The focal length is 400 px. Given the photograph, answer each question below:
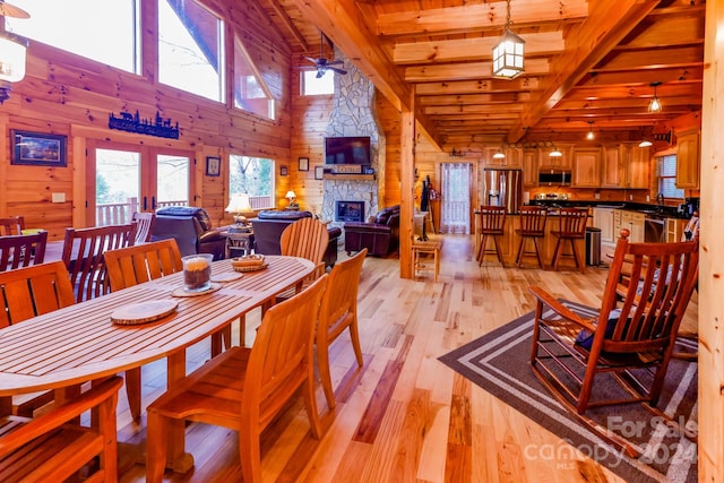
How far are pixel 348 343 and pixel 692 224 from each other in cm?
393

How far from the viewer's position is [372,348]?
10.3 feet

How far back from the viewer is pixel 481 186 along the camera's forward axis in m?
10.8

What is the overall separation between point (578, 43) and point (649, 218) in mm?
4514

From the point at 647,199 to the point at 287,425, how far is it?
32.1ft

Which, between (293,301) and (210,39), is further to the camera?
(210,39)

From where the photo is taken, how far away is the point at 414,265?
18.5ft

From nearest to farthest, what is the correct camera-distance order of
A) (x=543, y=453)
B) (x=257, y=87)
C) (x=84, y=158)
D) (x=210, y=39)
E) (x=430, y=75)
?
1. (x=543, y=453)
2. (x=430, y=75)
3. (x=84, y=158)
4. (x=210, y=39)
5. (x=257, y=87)

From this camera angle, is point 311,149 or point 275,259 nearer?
point 275,259

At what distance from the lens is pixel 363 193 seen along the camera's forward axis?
10758 millimetres

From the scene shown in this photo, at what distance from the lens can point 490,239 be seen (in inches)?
274

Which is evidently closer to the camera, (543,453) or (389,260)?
(543,453)

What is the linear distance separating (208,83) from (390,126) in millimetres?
5102

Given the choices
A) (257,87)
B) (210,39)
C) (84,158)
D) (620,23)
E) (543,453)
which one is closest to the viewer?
(543,453)

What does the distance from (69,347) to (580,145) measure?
430 inches

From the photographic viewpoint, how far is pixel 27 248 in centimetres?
228

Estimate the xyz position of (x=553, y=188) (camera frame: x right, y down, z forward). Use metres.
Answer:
(4.86, -1.35, 10.12)

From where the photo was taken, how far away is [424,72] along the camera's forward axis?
4.67 m

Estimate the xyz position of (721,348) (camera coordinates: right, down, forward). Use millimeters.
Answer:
(1248, 374, 1389)

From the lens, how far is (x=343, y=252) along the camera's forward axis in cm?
818

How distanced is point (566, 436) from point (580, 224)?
15.4 ft

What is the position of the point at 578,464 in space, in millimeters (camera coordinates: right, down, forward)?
(997, 1025, 1838)

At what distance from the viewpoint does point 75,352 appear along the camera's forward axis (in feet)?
4.17
